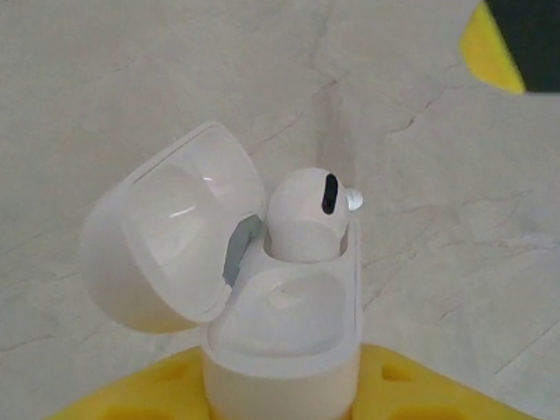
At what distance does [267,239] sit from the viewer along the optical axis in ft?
0.300

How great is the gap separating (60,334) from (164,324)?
18.4 centimetres

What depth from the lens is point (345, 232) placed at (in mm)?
96

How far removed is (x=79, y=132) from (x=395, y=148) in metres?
0.178

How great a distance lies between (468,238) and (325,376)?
27.3 centimetres

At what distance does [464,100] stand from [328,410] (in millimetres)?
331

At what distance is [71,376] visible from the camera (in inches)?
8.90

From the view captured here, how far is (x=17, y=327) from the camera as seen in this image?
22.7cm

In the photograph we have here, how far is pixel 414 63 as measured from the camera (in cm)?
36.0

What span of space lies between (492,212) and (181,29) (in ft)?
0.704

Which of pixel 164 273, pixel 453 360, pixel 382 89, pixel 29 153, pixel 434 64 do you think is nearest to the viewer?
pixel 164 273

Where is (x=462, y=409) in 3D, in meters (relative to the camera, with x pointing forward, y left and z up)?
(0.067, -0.022, -0.024)

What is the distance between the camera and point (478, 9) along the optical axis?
0.178m

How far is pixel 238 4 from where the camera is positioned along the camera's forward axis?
33.4 cm

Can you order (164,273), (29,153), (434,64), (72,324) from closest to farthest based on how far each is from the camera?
(164,273)
(72,324)
(29,153)
(434,64)

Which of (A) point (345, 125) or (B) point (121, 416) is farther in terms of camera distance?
(A) point (345, 125)

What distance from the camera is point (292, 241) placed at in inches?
3.43

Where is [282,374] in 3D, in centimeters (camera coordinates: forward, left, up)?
(6.2, 0.0, -1.8)

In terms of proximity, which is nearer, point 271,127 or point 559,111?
point 271,127

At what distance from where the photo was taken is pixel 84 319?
236 mm

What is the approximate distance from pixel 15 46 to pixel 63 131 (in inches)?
2.19

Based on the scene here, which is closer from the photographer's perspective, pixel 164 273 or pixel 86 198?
pixel 164 273

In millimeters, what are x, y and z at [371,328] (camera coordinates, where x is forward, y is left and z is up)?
(275, -46, -59)
